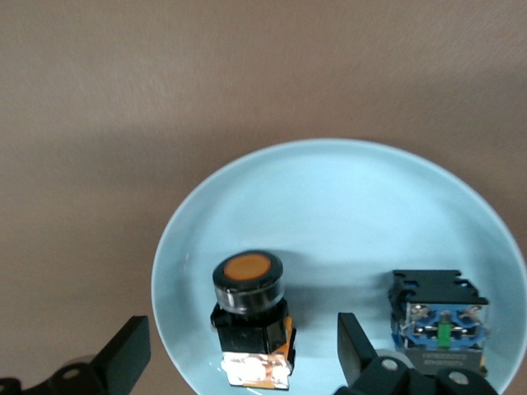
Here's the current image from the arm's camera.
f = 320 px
Depth aside, aligning with the pale blue plate at 329,190 needs a move of 0.041 m to the right and 0.068 m up.
From the hand's current position, the blue-and-green component at 439,322 is to the right.
Measured sideways from the fingers, the position of the orange switch at 250,324 is 0.003 m to the right.
